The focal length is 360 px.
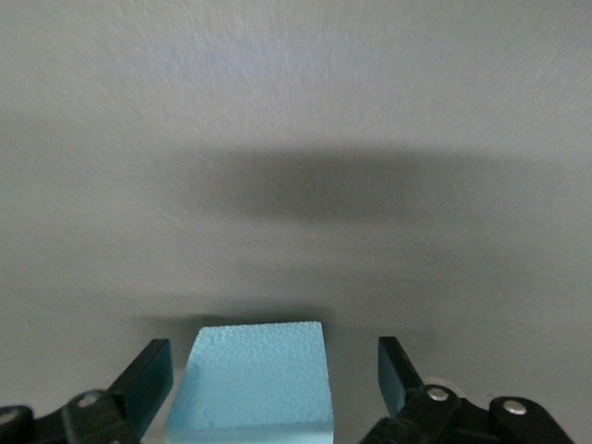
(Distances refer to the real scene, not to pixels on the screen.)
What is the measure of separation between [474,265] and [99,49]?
0.598 feet

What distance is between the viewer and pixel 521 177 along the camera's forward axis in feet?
0.499

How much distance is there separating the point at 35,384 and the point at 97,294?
66 mm

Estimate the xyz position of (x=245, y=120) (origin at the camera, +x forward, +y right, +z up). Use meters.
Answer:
(0.145, -0.022, 0.043)

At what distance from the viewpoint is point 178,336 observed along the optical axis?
17.6cm

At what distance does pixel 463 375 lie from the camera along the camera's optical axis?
0.599 ft

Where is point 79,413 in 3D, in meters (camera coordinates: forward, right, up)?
(0.099, -0.061, -0.052)

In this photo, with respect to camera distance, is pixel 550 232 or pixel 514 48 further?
pixel 550 232

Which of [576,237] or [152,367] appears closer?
[152,367]

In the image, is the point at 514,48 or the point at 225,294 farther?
the point at 225,294

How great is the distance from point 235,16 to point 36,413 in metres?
0.221

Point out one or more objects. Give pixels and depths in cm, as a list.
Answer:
- blue block (253, 374): 13.8 cm

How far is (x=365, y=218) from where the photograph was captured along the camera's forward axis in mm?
158

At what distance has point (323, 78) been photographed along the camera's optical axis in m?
0.140

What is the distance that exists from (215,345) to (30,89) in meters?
0.128

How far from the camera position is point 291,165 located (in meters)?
0.151

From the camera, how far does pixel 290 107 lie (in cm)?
14.4

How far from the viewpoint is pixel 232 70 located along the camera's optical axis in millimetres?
139
